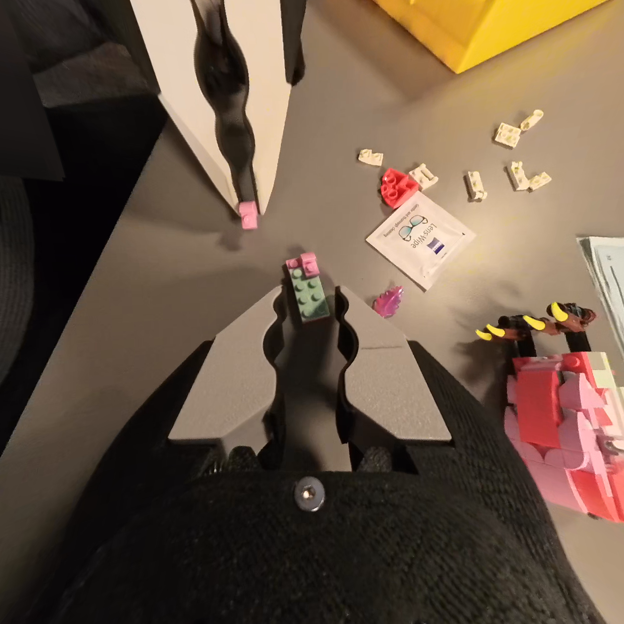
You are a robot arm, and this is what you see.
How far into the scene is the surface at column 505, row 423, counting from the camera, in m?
0.134 m

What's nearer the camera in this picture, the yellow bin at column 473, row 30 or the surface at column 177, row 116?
the surface at column 177, row 116

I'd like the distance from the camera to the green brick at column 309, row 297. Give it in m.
0.150 m

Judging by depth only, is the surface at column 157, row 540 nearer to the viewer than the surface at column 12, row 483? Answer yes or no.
yes

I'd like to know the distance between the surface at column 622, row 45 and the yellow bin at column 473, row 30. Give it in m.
0.199 m

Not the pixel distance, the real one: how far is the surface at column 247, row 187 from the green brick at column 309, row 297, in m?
0.089 m

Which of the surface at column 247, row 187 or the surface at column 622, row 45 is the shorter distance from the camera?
the surface at column 247, row 187

